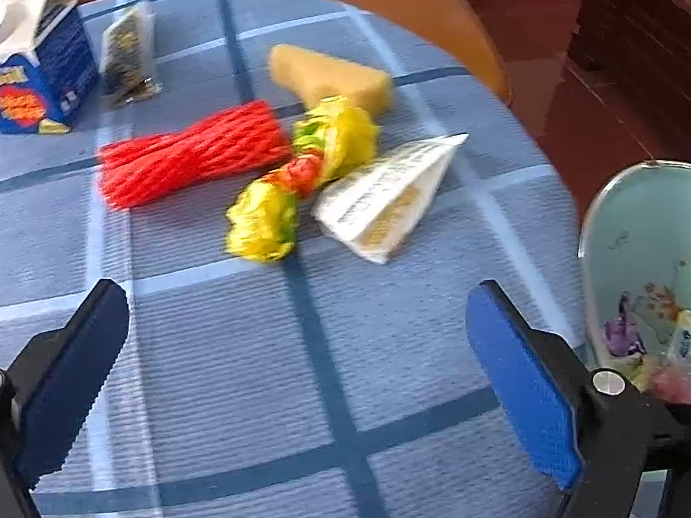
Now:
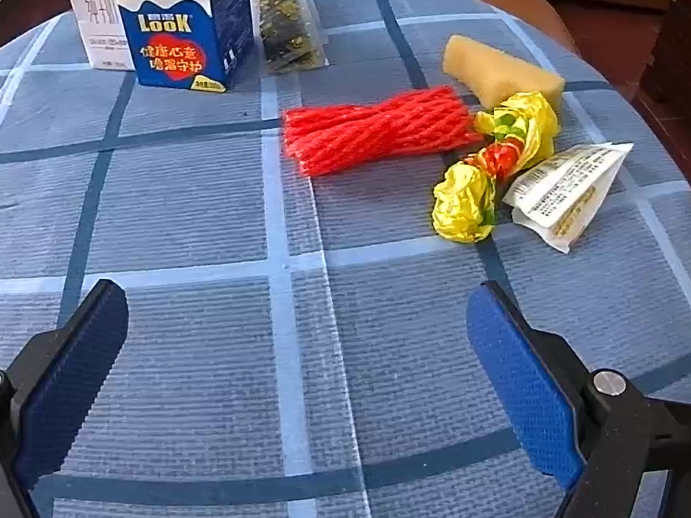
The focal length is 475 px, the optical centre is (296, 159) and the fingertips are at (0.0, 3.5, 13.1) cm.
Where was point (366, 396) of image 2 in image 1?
[161, 418]
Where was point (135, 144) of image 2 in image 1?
out of view
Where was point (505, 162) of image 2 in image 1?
[305, 174]
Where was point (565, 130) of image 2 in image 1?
[398, 128]
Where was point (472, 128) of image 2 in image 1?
[283, 141]
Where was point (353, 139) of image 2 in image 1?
[153, 170]
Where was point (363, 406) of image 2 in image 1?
[158, 428]
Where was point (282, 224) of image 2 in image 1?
[100, 257]
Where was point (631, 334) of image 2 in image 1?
[455, 349]
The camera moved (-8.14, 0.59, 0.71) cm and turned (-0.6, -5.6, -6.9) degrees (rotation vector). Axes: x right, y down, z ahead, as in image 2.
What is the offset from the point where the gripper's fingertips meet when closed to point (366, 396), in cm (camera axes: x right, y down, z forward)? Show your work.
Same point in image 1: (161, 418)
Lens distortion: too large to triangulate
Estimated depth ≈ 17.4 cm
Right of the camera ≈ 2.8 cm
Down from the camera ≈ 9.6 cm
Offset = (right, down, depth) - fingertips = (2.8, 9.6, 17.4) - (0.0, 3.5, 13.1) = (2.8, 6.1, 4.3) cm
Would closing now pinch that exact spot? no
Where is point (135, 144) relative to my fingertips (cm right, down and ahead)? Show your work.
Same point in image 1: out of view, so can't triangulate
Estimated depth ≈ 29.0 cm
Right of the camera ≈ -10.2 cm
Down from the camera ≈ -1.0 cm
Offset = (right, down, depth) - fingertips = (-10.2, -1.0, 29.0) - (0.0, 3.5, 13.1) = (-10.2, -4.5, 15.9) cm
Would closing now pinch that exact spot? no
